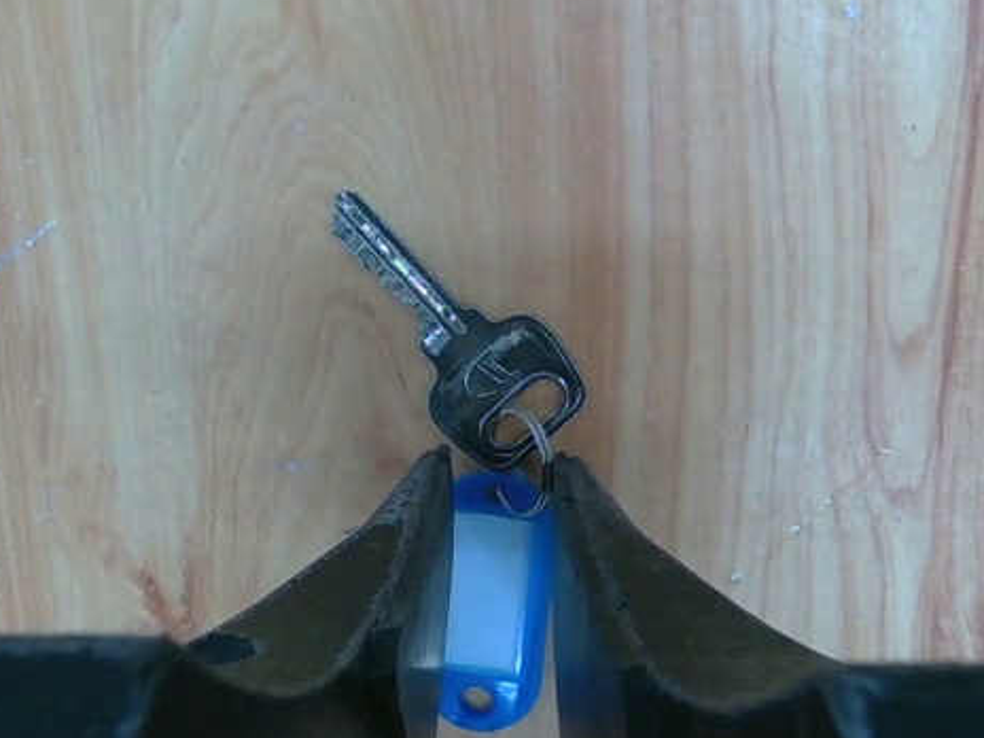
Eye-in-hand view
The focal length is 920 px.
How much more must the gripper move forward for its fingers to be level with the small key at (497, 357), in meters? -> 0.015 m.
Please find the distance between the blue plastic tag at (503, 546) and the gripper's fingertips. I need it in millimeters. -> 12 mm.
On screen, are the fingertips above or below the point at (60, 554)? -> Above.
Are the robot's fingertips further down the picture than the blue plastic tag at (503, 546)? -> No.
